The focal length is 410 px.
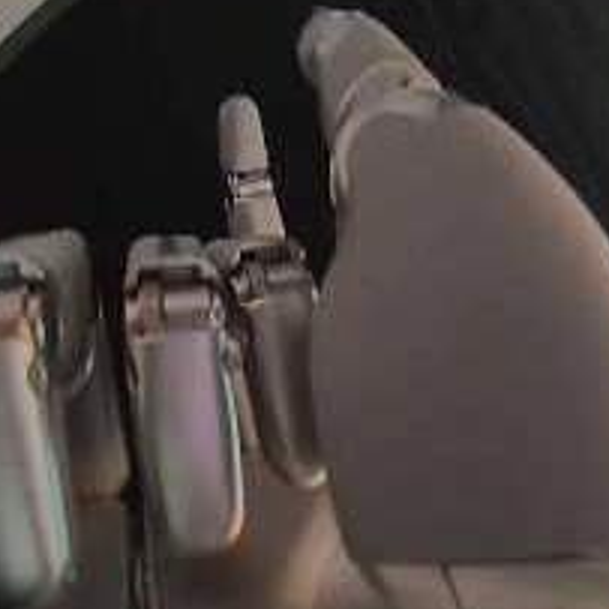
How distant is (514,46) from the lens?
90.3 cm

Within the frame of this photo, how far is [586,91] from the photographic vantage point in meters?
1.004

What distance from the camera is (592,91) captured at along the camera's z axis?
3.340ft

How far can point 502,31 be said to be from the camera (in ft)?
2.936

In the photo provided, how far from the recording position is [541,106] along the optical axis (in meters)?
0.908

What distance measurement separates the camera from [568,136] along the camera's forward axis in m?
0.935

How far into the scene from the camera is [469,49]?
2.755ft
